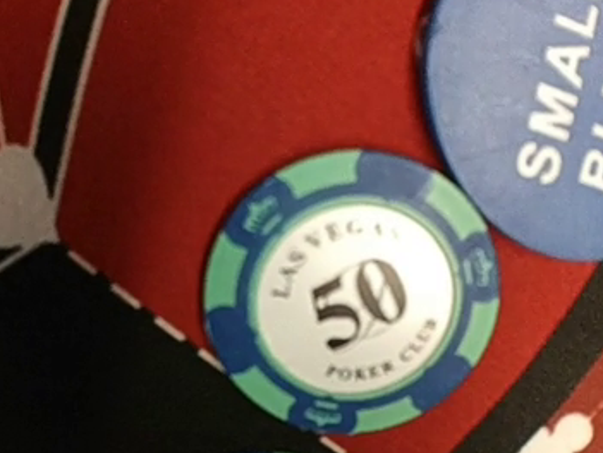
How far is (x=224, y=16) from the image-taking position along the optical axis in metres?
0.069

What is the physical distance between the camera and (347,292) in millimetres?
75

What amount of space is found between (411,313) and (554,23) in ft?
0.141

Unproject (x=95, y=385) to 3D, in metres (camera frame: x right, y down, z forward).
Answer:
(-0.030, 0.023, 0.079)

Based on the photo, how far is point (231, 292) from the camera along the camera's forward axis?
0.242 ft

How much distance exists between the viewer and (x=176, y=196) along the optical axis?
7.4 cm

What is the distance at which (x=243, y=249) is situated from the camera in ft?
0.238

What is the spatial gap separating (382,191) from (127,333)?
0.130ft

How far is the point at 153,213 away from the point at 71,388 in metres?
0.030

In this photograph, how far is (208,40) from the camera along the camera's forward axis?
0.229ft

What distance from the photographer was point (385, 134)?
73mm

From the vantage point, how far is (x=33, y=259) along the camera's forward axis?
7.4 cm

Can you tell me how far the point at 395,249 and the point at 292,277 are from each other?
1.4 cm

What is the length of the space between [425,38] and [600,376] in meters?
0.059

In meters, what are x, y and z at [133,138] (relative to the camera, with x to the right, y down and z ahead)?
(-0.021, -0.012, 0.072)

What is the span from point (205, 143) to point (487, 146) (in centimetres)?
3.6

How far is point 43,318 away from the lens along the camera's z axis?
0.250 feet

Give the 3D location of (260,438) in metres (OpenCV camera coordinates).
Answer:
(-0.006, 0.032, 0.082)
